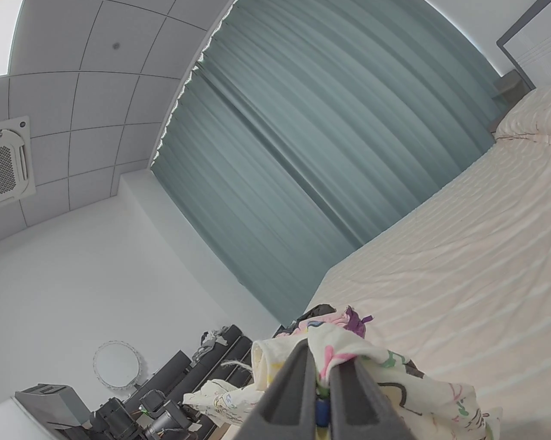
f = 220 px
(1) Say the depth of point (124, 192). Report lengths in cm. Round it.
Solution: Its depth is about 276 centimeters.
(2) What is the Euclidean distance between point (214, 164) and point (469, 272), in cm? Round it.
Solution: They're about 240 centimeters apart.
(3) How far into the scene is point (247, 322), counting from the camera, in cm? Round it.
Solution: About 254 centimeters.
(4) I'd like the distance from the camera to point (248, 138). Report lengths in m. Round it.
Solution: Close to 2.08 meters.
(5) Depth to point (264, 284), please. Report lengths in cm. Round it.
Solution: Around 264 centimeters.
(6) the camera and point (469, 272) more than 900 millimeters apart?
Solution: No.
